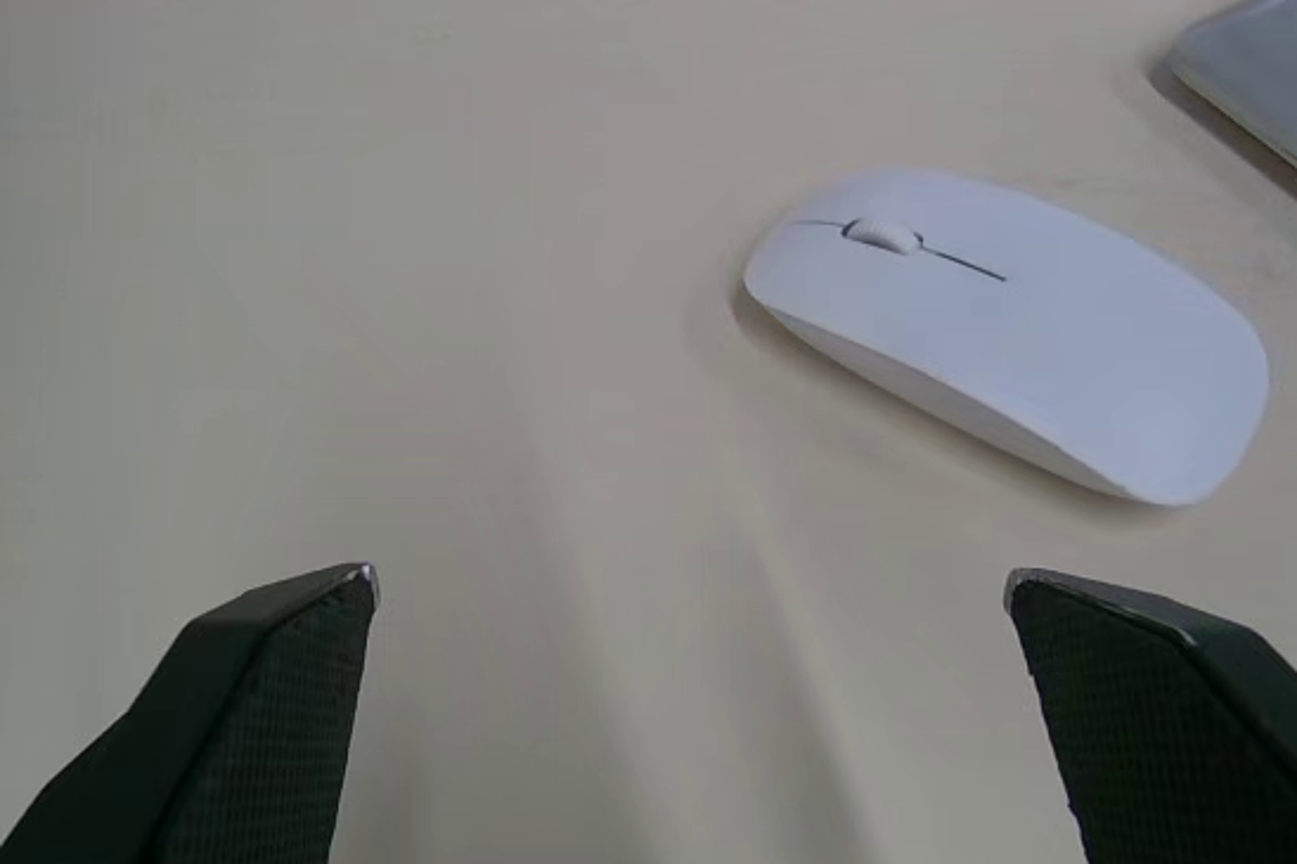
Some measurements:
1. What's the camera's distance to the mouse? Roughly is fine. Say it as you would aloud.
One hundred ninety-seven millimetres.
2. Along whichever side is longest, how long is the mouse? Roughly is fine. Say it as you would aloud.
One hundred thirteen millimetres.
